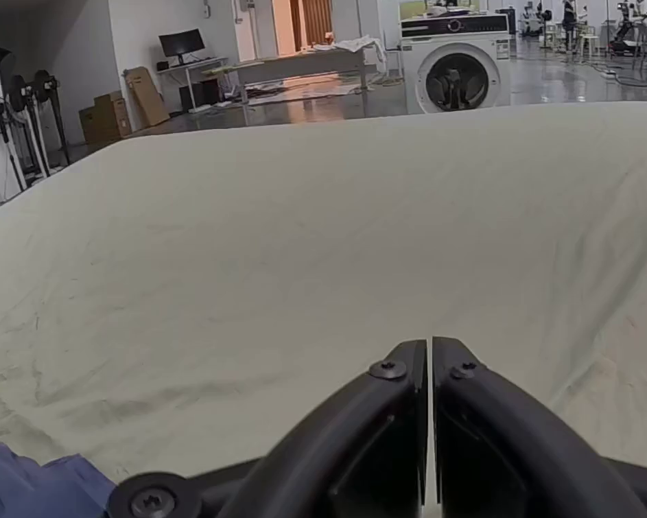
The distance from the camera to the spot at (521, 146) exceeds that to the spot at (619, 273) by 31 cm.
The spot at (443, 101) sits 197 cm from the camera.
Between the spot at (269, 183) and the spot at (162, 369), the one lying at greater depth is the spot at (269, 183).
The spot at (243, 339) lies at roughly 35 cm from the camera.
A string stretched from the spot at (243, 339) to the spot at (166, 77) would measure 648 cm.
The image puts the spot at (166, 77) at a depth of 560 cm.
